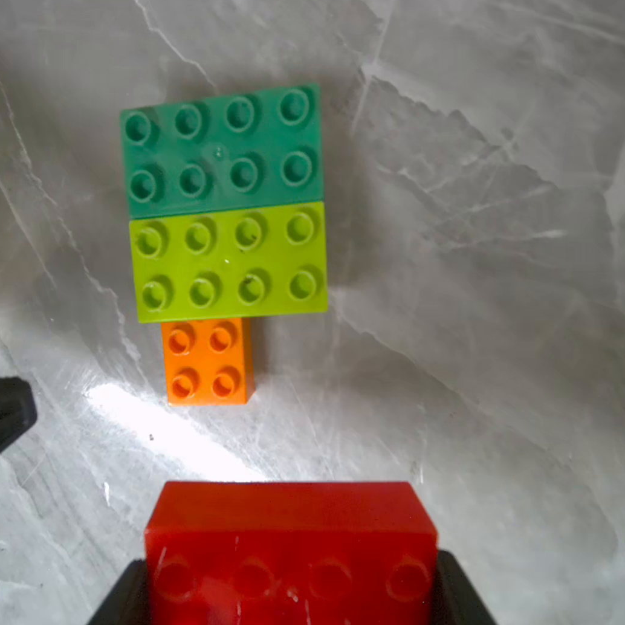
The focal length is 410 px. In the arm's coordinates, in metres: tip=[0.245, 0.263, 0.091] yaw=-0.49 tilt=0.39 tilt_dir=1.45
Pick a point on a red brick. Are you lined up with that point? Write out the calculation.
Red brick: at (289, 570)
Going straight down, the gripper lands at: (263, 585)
Gap right in the picture: about 0.007 m
Gap up in the picture: about 0.008 m
Picture right, in the arm's axes = (cos(yaw), sin(yaw)) = (cos(-0.49), sin(-0.49)) = (0.882, -0.471)
Picture up, in the arm's axes = (-sin(yaw), cos(yaw)) = (0.471, 0.882)
Move = gap right * picture right + gap up * picture up = 0.007 * (0.882, -0.471) + 0.008 * (0.471, 0.882) = (0.010, 0.004) m
New position = tip + move = (0.245, 0.263) + (0.010, 0.004) = (0.255, 0.267) m
Distance to move = sqrt(0.010^2 + 0.004^2) = 0.011 m
Lined up (within 0.02 m)? 0.011 < 0.02, so yes
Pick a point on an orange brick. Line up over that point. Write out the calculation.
Orange brick: at (209, 361)
Going straight down, the gripper lands at: (263, 585)
Gap right in the picture: about -0.030 m
Gap up in the picture: about 0.041 m
Picture right, in the arm's axes = (cos(yaw), sin(yaw)) = (cos(-0.49), sin(-0.49)) = (0.882, -0.471)
Picture up, in the arm's axes = (-sin(yaw), cos(yaw)) = (0.471, 0.882)
Move = gap right * picture right + gap up * picture up = -0.030 * (0.882, -0.471) + 0.041 * (0.471, 0.882) = (-0.007, 0.050) m
New position = tip + move = (0.245, 0.263) + (-0.007, 0.050) = (0.238, 0.313) m
Distance to move = sqrt((-0.007)^2 + 0.050^2) = 0.050 m
Lined up before moving (within 0.02 m)? 0.050 >= 0.02, so no
